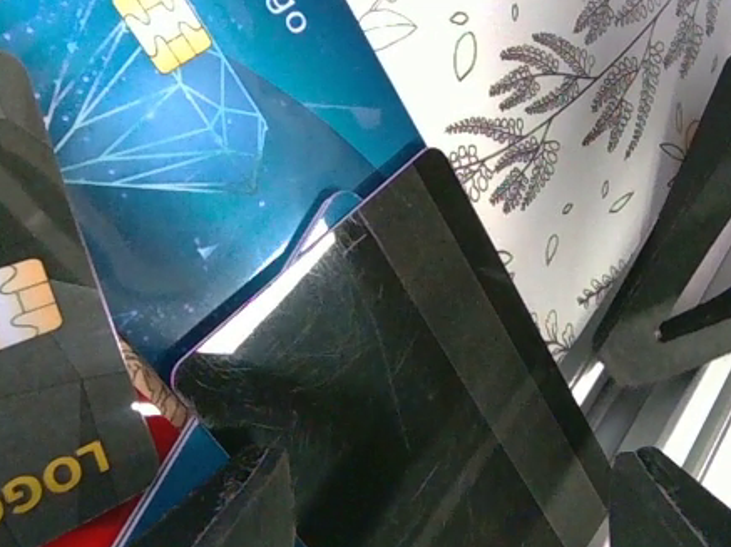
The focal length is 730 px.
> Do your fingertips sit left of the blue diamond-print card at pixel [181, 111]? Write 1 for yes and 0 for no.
0
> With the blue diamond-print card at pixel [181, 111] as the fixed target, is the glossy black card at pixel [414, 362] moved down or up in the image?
up
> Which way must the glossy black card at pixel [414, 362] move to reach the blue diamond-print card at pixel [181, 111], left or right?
left
